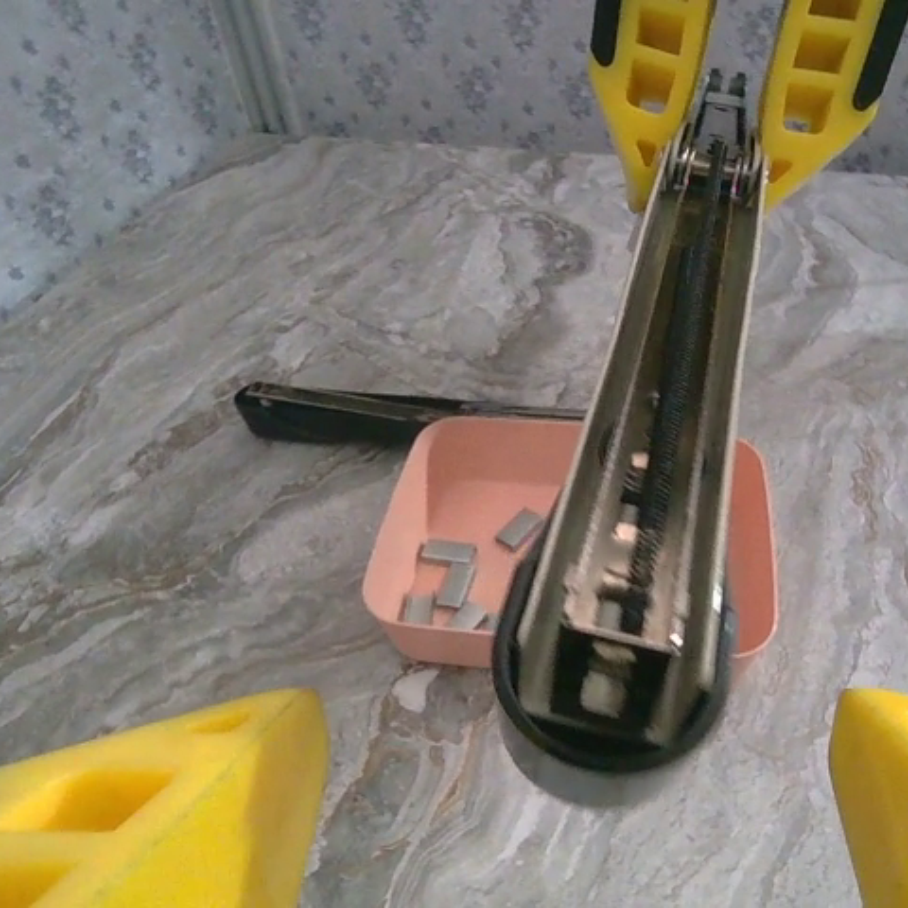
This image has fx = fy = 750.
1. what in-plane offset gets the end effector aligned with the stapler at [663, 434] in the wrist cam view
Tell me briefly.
Correction is 12 mm right and 29 mm up.
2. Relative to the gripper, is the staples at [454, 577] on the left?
Yes
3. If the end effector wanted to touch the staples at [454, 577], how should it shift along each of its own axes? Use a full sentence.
The gripper should go 61 mm left, 145 mm down and 242 mm forward.
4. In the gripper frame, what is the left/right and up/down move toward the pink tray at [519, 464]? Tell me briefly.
You'd move 32 mm left and 113 mm down.
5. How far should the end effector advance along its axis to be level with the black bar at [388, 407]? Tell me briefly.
Approximately 339 mm.
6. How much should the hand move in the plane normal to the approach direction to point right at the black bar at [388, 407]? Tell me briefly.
Move the gripper 111 mm left and 92 mm down.
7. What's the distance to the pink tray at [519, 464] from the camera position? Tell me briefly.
Around 418 mm.
